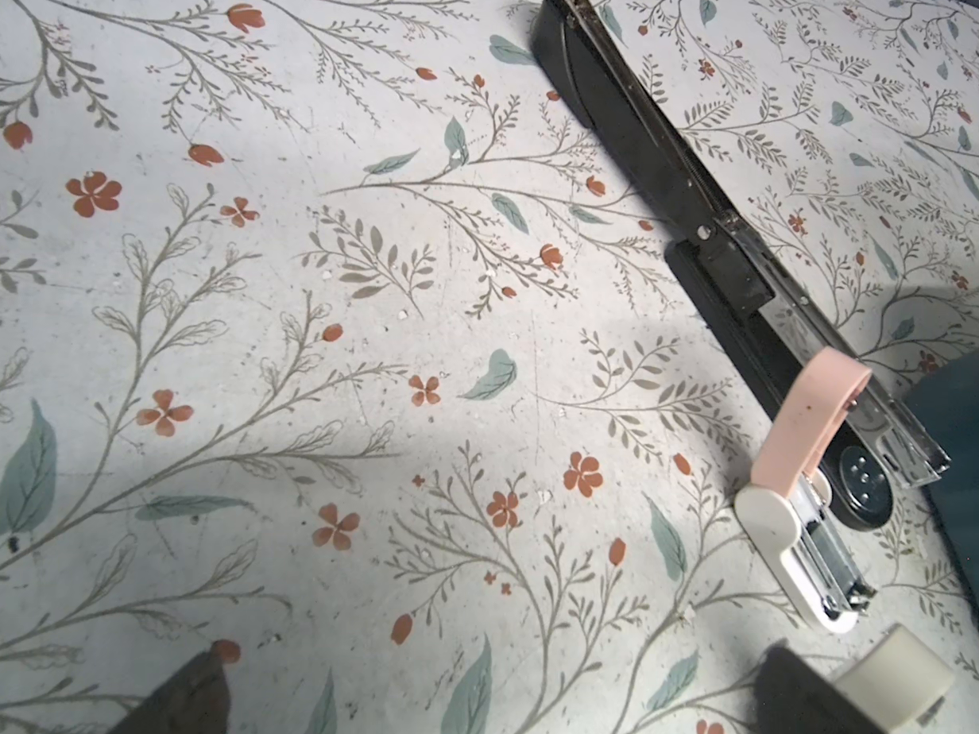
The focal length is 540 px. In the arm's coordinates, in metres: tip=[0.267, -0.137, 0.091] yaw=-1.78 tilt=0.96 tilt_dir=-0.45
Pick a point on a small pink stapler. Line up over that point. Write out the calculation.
Small pink stapler: pixel (784, 498)
Spot straight below the gripper: (402, 672)
Error right in the image: about 0.138 m
Error up in the image: about 0.053 m
Image right, in the arm's axes = (cos(yaw), sin(yaw)) = (cos(-1.78), sin(-1.78)) = (-0.208, -0.978)
Image up, in the arm's axes = (-sin(yaw), cos(yaw)) = (0.978, -0.208)
Move = error right * image right + error up * image up = 0.138 * (-0.208, -0.978) + 0.053 * (0.978, -0.208) = (0.023, -0.146) m
Goal = tip + move = (0.267, -0.137) + (0.023, -0.146) = (0.290, -0.283) m
Length of the move = sqrt(0.023^2 + (-0.146)^2) = 0.148 m
Lined up to begin with (within 0.02 m)? 0.148 >= 0.02, so no
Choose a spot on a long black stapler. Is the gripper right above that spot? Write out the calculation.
Long black stapler: pixel (757, 309)
Spot straight below the gripper: (402, 672)
Error right in the image: about 0.151 m
Error up in the image: about 0.136 m
Image right, in the arm's axes = (cos(yaw), sin(yaw)) = (cos(-1.78), sin(-1.78)) = (-0.208, -0.978)
Image up, in the arm's axes = (-sin(yaw), cos(yaw)) = (0.978, -0.208)
Move = error right * image right + error up * image up = 0.151 * (-0.208, -0.978) + 0.136 * (0.978, -0.208) = (0.102, -0.176) m
Goal = tip + move = (0.267, -0.137) + (0.102, -0.176) = (0.369, -0.313) m
Length of the move = sqrt(0.102^2 + (-0.176)^2) = 0.203 m
Lined up (within 0.02 m)? 0.203 >= 0.02, so no
